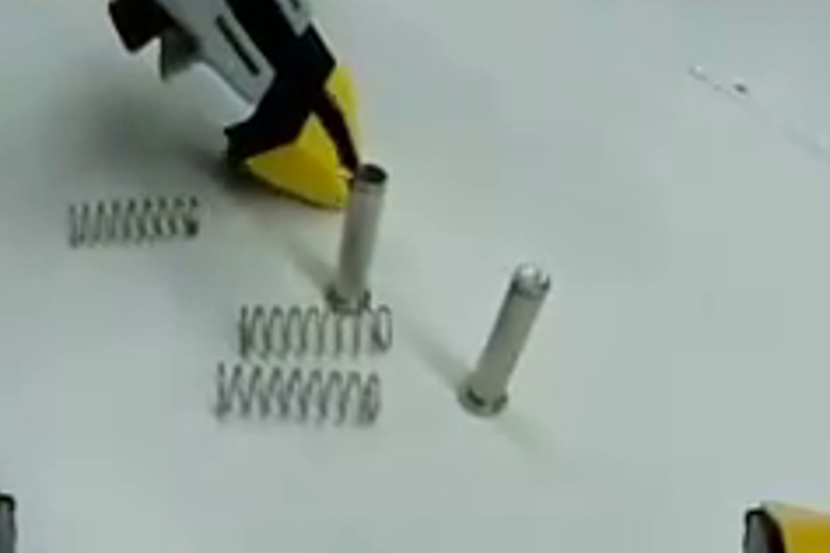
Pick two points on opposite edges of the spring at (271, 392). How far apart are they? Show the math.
True span: about 5.5 cm
Opposite edges: (214, 389), (378, 400)
Span in the image = sqrt((378 - 214)^2 + (400 - 389)^2) = 164 px
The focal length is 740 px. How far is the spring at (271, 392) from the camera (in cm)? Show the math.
Depth = focal length * true span / span in the image = 740 * 5.5 / 164 = 24.8 cm
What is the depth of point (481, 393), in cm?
24.2
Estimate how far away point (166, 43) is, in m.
0.252
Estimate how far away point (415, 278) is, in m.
0.293
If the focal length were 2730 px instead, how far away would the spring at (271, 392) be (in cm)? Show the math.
Depth = focal length * true span / span in the image = 2730 * 5.5 / 164 = 91.6 cm
